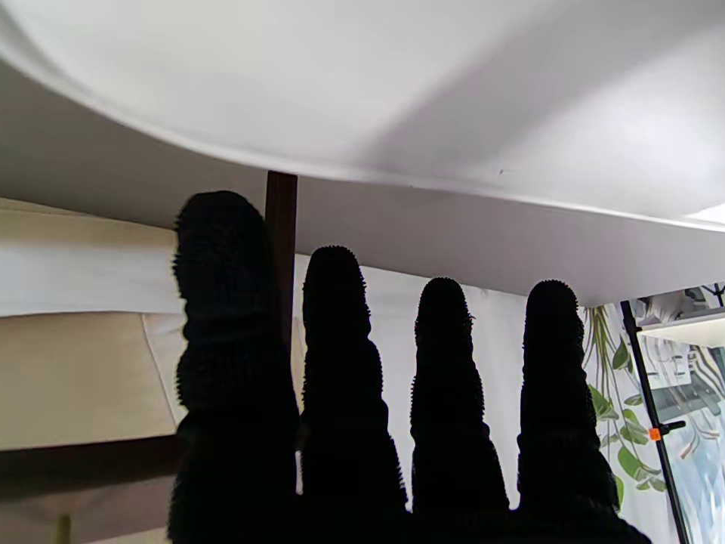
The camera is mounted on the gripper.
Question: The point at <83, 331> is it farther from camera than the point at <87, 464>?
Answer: yes

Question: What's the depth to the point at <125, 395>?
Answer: 31.0 cm

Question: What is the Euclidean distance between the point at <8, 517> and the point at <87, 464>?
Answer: 2.1 cm

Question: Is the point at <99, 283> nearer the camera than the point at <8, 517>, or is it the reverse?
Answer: the point at <8, 517>

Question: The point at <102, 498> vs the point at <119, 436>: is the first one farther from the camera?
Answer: no

